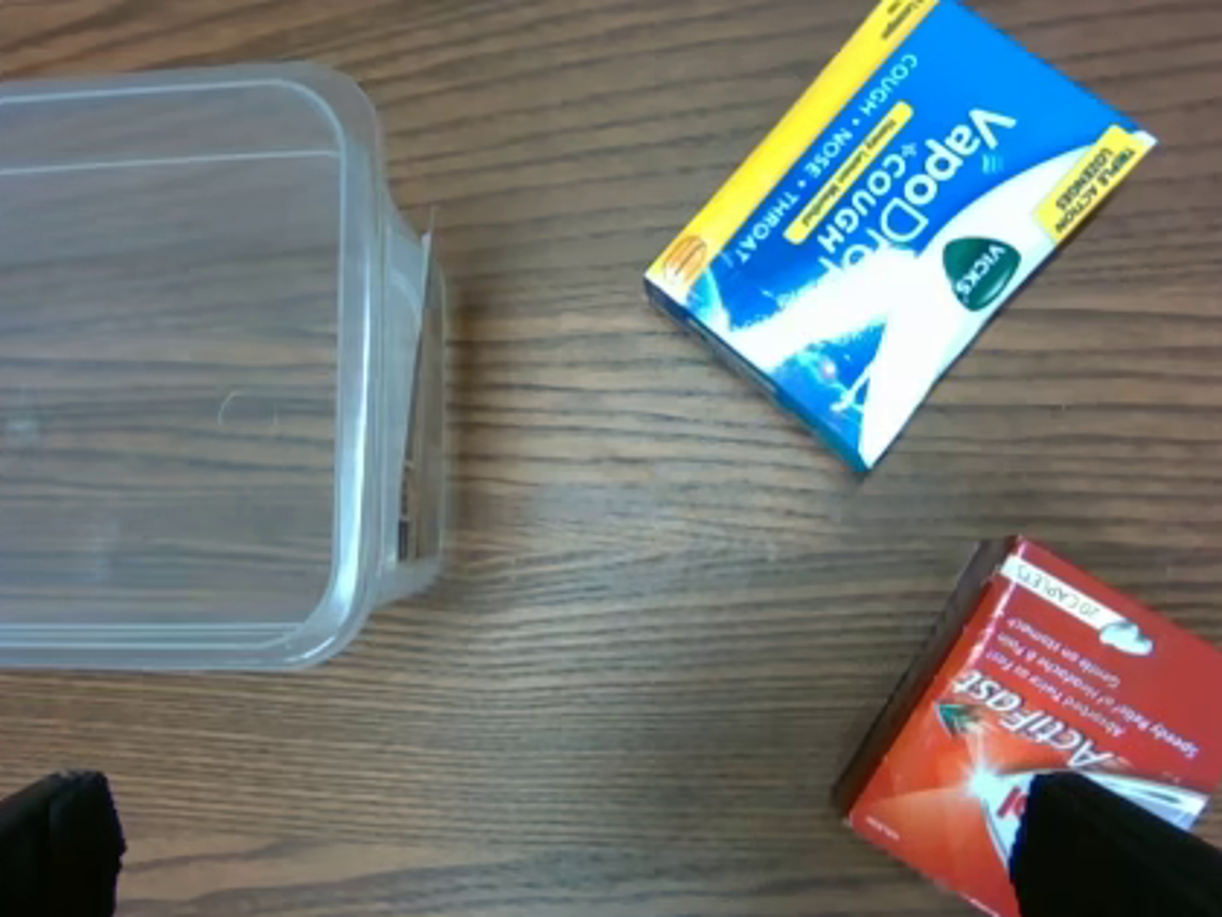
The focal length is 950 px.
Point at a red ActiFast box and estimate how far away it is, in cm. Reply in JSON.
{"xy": [1057, 682], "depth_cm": 23.2}
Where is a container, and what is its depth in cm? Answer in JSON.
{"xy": [42, 310], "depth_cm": 32.4}
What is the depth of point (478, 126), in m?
0.304
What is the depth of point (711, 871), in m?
0.275
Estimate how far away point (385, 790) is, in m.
0.293
